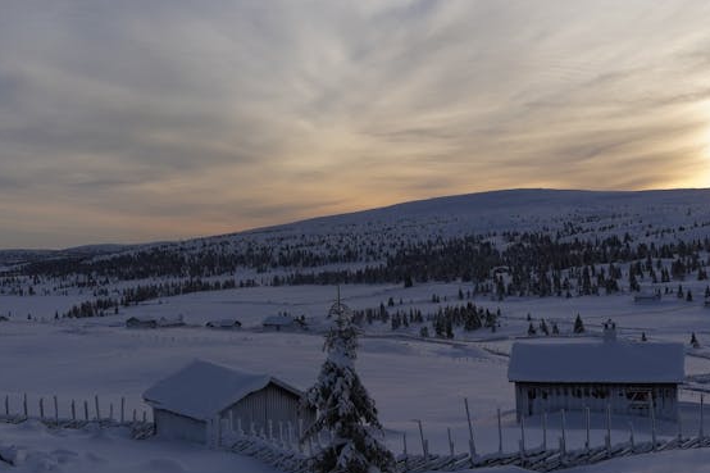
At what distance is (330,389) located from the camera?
14.5 meters

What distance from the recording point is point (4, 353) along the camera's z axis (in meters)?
58.2

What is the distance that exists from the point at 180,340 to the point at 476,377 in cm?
2891

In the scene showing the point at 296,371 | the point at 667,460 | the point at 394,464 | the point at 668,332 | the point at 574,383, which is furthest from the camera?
the point at 668,332

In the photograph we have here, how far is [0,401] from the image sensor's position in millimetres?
37398

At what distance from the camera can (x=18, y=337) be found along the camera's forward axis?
2634 inches

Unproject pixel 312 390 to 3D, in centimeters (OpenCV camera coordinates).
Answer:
(-85, 303, 1490)

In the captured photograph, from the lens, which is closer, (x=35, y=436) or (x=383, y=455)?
(x=383, y=455)

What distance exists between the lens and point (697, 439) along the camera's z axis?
26181 mm

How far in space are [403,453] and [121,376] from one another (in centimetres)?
2778

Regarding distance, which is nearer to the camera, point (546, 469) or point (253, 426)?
point (546, 469)

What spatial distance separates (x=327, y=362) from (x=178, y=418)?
1591cm

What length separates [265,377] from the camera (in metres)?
30.1

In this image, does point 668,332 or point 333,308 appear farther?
point 668,332

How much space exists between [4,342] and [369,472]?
58.0m

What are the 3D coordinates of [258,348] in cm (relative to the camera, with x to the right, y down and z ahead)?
(-797, 928, 6278)

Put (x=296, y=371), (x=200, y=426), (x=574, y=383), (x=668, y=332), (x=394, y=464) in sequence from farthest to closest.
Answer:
(x=668, y=332), (x=296, y=371), (x=574, y=383), (x=200, y=426), (x=394, y=464)

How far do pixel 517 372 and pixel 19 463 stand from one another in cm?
2096

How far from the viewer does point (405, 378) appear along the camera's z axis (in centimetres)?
4826

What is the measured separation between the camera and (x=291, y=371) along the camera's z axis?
51155mm

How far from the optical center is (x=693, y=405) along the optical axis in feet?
118

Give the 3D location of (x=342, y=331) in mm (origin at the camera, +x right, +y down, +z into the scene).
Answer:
(-245, 1876, 14906)

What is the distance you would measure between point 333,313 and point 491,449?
1458 cm
